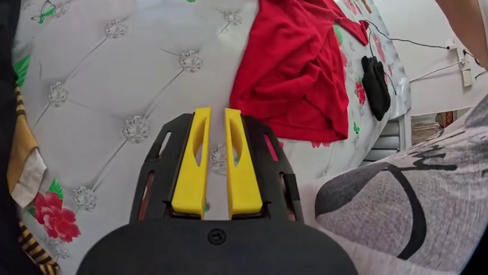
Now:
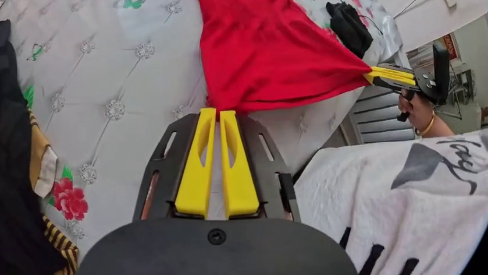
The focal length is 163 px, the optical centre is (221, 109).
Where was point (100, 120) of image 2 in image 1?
[115, 137]
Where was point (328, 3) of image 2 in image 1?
[364, 57]
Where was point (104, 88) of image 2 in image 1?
[127, 95]
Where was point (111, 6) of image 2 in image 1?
out of view
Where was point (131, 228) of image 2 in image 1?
on the gripper
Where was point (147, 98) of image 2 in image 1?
hidden
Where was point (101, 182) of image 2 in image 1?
[102, 212]
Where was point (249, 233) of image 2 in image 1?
on the gripper
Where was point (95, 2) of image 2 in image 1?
out of view
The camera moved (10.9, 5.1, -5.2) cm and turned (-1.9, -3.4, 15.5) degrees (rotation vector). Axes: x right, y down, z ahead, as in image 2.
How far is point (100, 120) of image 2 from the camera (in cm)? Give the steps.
Match in image 1: (115, 137)
Lens distortion: too large to triangulate
Estimated depth ~ 27.1 cm
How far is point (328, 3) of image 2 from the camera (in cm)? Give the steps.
Match in image 1: (364, 57)
Lens distortion: too large to triangulate
Estimated depth ~ 54.6 cm
